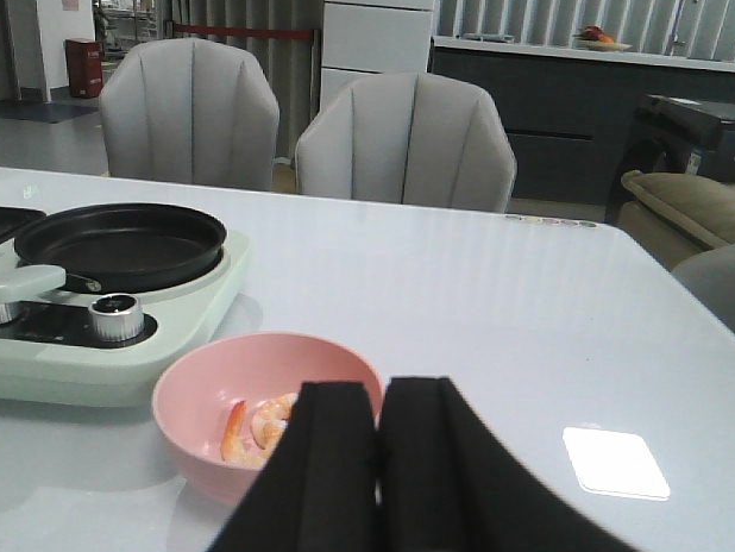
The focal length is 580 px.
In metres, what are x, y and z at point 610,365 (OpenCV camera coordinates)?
(0.213, 0.079, 0.521)

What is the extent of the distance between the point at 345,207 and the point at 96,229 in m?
0.401

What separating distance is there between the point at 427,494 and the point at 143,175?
1.768 m

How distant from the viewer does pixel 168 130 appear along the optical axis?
5.616 ft

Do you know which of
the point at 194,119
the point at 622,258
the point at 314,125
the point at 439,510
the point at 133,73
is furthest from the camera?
the point at 194,119

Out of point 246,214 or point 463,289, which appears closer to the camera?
point 463,289

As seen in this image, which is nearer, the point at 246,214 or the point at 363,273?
the point at 363,273

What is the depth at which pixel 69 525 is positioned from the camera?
31.9 centimetres

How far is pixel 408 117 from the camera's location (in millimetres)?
1338

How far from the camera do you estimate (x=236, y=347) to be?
1.270ft

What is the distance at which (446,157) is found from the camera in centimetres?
130.5

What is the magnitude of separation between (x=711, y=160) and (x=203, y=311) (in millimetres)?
1652

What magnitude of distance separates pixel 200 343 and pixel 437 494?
1.142 feet

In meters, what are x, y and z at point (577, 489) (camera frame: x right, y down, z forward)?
(0.133, 0.135, 0.377)

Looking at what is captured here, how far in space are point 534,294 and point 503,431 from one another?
0.832ft

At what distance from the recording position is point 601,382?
493mm

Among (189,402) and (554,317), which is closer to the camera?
(189,402)

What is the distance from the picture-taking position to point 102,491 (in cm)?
34.2

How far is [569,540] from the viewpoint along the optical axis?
0.224 ft

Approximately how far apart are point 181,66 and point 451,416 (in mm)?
1814

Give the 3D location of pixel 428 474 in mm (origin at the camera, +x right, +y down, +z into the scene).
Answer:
(9, 29, 88)

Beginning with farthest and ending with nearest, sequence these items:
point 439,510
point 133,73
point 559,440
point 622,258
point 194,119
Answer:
point 194,119 → point 133,73 → point 622,258 → point 559,440 → point 439,510

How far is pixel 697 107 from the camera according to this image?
5.928 ft
